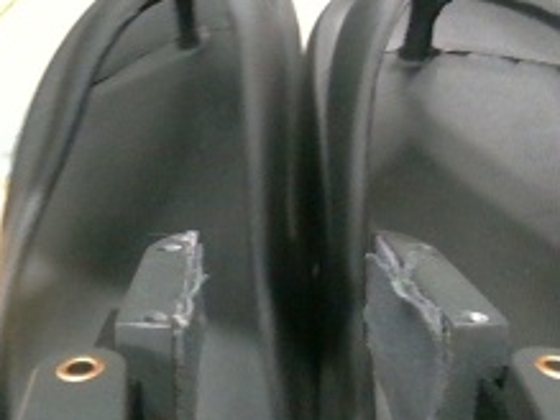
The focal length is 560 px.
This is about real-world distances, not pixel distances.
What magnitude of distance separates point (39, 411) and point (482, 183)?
0.175 m

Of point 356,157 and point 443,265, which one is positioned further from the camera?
point 356,157

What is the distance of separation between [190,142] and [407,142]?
0.078 metres

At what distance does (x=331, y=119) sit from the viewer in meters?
0.146

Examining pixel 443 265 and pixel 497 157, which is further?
pixel 497 157

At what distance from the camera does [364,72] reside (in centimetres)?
14.3

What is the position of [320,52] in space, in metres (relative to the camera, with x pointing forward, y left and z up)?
(0.167, -0.012, 0.046)

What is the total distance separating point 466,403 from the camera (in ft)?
0.249

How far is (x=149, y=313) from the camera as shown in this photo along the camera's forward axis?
0.246 feet

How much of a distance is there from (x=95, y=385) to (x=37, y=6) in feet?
1.067

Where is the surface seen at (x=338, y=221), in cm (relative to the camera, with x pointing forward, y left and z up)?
(12.7, -1.3, -0.3)

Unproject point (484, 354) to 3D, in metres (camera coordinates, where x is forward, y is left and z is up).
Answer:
(0.075, -0.027, -0.019)

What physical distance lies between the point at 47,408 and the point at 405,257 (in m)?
0.060

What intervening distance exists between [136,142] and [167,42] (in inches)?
1.65

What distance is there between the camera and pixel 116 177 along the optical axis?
0.195 meters

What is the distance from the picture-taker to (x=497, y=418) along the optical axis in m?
0.070

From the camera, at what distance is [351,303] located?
117 mm

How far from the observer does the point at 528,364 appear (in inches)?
2.81

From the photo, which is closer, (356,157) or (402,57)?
(356,157)

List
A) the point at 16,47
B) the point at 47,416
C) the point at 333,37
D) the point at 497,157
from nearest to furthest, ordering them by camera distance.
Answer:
1. the point at 47,416
2. the point at 333,37
3. the point at 497,157
4. the point at 16,47

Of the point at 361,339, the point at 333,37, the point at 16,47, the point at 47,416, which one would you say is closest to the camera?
the point at 47,416

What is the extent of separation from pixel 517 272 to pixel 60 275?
0.506 ft

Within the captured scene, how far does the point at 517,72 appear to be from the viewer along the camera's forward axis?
215mm
